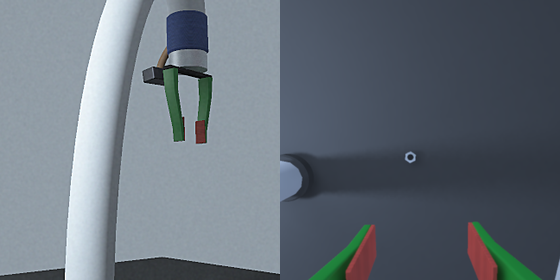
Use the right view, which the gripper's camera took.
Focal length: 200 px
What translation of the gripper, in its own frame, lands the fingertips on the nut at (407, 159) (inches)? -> left 1.0 inches; up 0.7 inches; forward 10.1 inches
